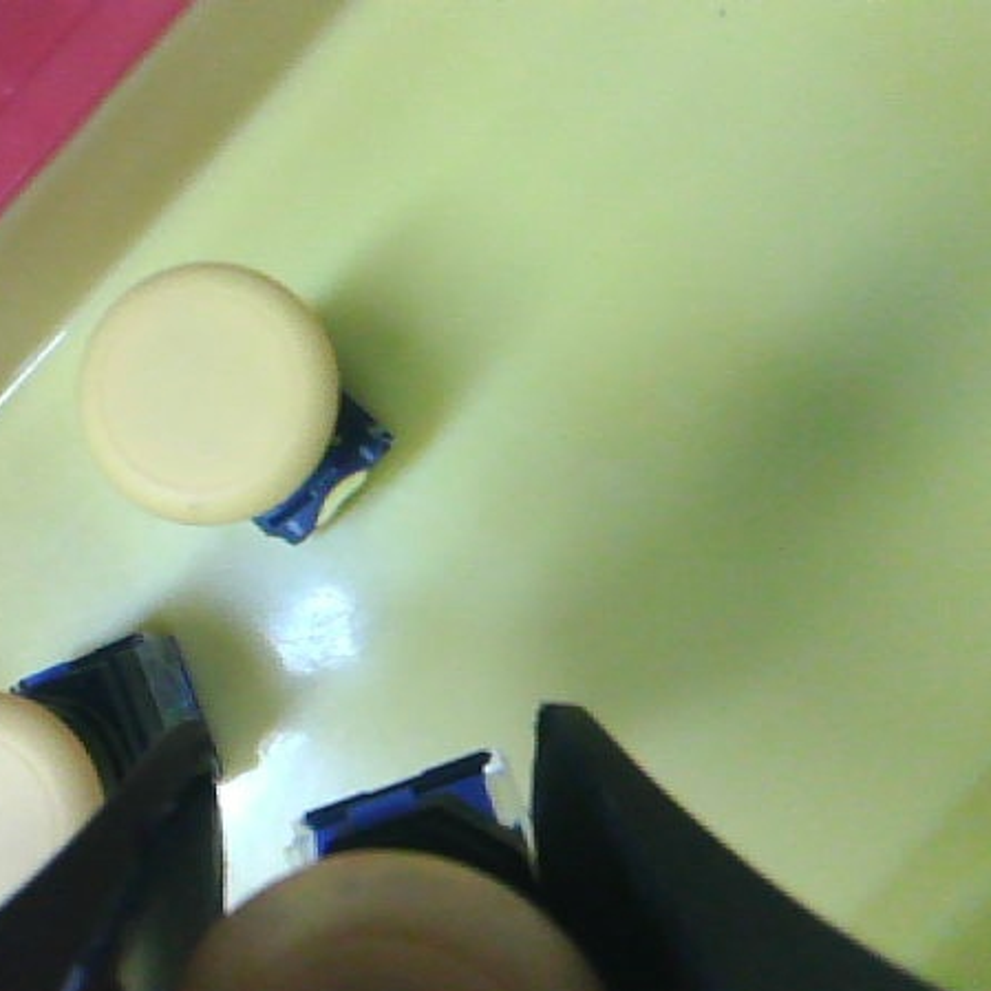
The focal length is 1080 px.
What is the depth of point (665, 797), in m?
0.091
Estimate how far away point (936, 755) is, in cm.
21.6
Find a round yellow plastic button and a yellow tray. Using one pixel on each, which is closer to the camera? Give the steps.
Round yellow plastic button: pixel (208, 398), depth ~ 15.8 cm
Yellow tray: pixel (694, 288), depth ~ 22.5 cm
Comparison: 15.8 < 22.5
Closer: round yellow plastic button
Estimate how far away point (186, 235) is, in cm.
23.8
